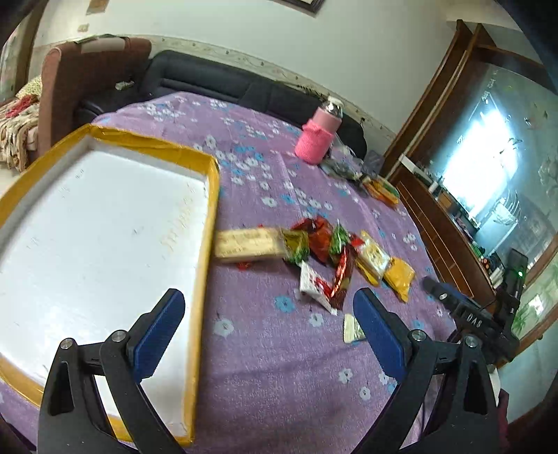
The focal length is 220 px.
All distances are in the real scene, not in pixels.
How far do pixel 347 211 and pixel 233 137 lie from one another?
306mm

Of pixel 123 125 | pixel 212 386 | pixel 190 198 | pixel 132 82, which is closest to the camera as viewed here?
pixel 212 386

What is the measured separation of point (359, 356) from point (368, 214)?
338 millimetres

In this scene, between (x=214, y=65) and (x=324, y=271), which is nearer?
(x=324, y=271)

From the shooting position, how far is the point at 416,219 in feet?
3.509

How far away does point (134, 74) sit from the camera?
1.055 meters

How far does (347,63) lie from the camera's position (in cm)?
127.0

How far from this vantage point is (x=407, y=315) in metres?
0.284

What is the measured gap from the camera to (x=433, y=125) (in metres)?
1.096

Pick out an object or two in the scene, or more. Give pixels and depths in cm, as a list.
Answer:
- pink knitted sleeve (319,134): 48.5 cm
- dark sofa (223,80): 120.6 cm
- small pale packet (352,328): 22.4 cm
- long beige box (247,244): 22.6 cm
- wooden cabinet (439,223): 89.5 cm

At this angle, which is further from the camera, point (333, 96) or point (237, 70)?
point (333, 96)

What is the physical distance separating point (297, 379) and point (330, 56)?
1.913 metres

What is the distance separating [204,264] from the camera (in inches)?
6.28

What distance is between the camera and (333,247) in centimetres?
27.4

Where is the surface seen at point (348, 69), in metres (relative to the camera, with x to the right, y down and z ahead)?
(0.653, -1.295, 1.305)

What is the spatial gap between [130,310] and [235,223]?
16.7cm

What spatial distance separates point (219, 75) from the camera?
1.189m

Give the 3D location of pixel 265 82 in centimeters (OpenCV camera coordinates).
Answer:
(-2.3, -104.1, 127.3)
